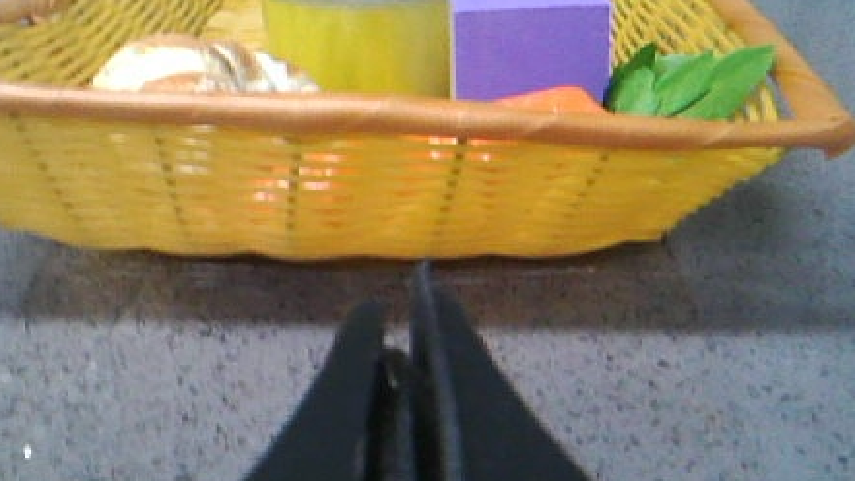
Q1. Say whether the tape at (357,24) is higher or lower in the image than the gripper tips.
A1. Higher.

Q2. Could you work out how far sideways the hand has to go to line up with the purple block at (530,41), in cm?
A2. Right: 5 centimeters.

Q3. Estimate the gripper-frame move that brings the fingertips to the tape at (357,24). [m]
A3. Left: 0.02 meters, down: 0.04 meters, forward: 0.30 meters.

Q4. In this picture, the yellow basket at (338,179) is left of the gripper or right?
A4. Left.

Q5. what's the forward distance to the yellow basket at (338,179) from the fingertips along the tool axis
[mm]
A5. 148 millimeters.

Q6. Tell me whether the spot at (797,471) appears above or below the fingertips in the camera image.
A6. Below.

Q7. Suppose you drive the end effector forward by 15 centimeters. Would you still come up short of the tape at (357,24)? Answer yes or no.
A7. Yes.

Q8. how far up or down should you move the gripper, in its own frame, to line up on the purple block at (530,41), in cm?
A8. Down: 3 centimeters.

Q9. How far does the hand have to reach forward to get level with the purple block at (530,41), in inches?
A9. 10 inches.

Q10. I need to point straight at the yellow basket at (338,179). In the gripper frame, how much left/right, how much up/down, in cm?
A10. Left: 2 centimeters, down: 4 centimeters.

